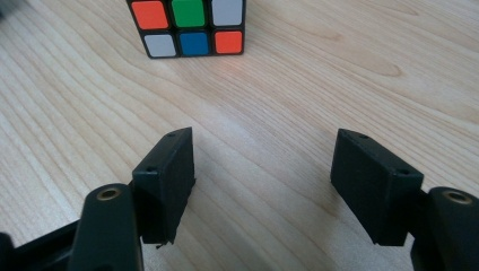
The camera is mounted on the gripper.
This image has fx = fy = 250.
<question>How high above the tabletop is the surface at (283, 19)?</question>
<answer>Approximately 0.0 in.</answer>
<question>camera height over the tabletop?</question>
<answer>Approximately 4.0 in.</answer>
